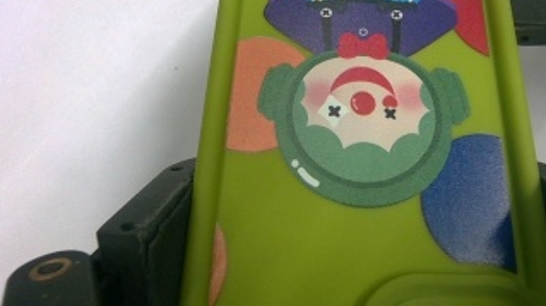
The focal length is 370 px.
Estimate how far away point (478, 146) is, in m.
0.077
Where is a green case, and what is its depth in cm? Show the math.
Pixel: (368, 247)
Edges: (199, 153), (533, 153)
Span in pixels = 533 − 199 = 334 px
Real span ≈ 6.8 cm
Distance = focal length × real span / span in pixels = 370 × 6.8 / 334 = 7.5 cm
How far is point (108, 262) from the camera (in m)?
0.060
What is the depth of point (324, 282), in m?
0.071
